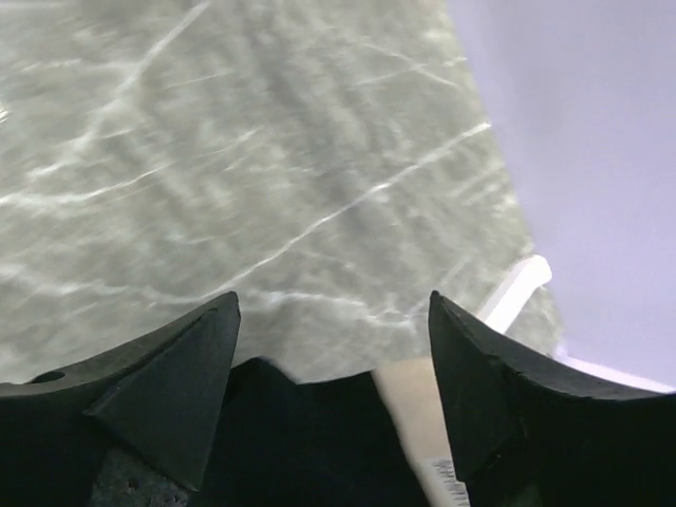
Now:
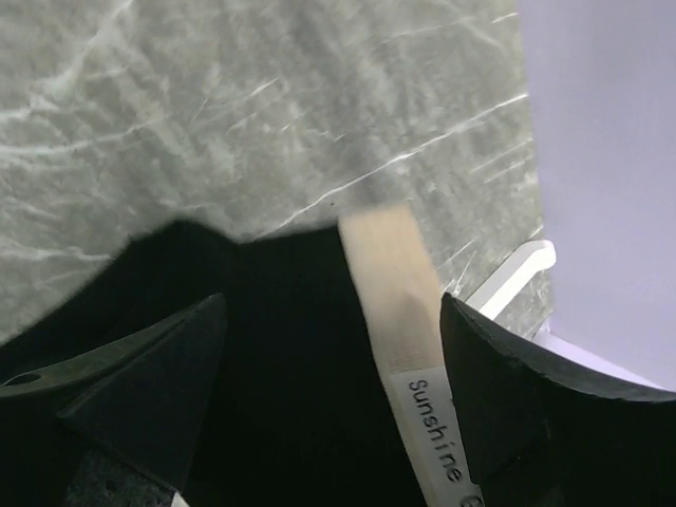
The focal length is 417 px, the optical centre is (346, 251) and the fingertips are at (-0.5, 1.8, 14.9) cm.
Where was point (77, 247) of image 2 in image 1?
[101, 279]
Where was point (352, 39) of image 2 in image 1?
[322, 90]
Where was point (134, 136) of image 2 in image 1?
[143, 182]
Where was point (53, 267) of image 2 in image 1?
[81, 298]
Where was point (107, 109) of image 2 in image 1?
[120, 161]
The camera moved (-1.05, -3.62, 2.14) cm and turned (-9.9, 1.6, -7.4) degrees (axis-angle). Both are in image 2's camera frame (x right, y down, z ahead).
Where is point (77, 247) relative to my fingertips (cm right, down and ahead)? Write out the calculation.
Match in image 1: (101, 279)
Lens distortion: small
Corrected for the turn = (101, 279) rotated by (9.9, -1.6, 7.4) degrees = (86, 173)
Parallax in y = 173 - 247 = -74 px
Pixels from centre = 173 - 251 = -78 px
Depth = (focal length · move down - pixels from centre · move ahead) / parallax = (417 · (-3.62) - (-78) · 2.14) / (-74) = (-1509.54 - (-166.92)) / (-74) = -1342.62 / (-74) = 18.1 cm
Right of the camera = (x - centre x) · depth / focal length = (77 - 346) · 18.1 / 417 = -11.7 cm
Down from the camera = (y - centre y) · depth / focal length = (247 - 251) · 18.1 / 417 = -0.2 cm
From the fingertips = (right, down, depth) - fingertips = (-11.7, -0.2, 18.1) - (-0.5, 1.8, 14.9) = (-11.2, -2.0, 3.2) cm
Between the fingers? no
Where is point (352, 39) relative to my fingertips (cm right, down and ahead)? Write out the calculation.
Match in image 1: (322, 90)
Lens distortion: small
Corrected for the turn = (322, 90) rotated by (9.9, -1.6, 7.4) degrees = (335, -3)
Parallax in y = -3 - 39 = -42 px
Pixels from centre = -3 - 251 = -254 px
Depth = (focal length · move down - pixels from centre · move ahead) / parallax = (417 · (-3.62) - (-254) · 2.14) / (-42) = (-1509.54 - (-543.56)) / (-42) = -965.98 / (-42) = 23.0 cm
Right of the camera = (x - centre x) · depth / focal length = (352 - 346) · 23.0 / 417 = 0.3 cm
Down from the camera = (y - centre y) · depth / focal length = (39 - 251) · 23.0 / 417 = -11.7 cm
From the fingertips = (right, down, depth) - fingertips = (0.3, -11.7, 23.0) - (-0.5, 1.8, 14.9) = (0.8, -13.5, 8.1) cm
Between the fingers? no
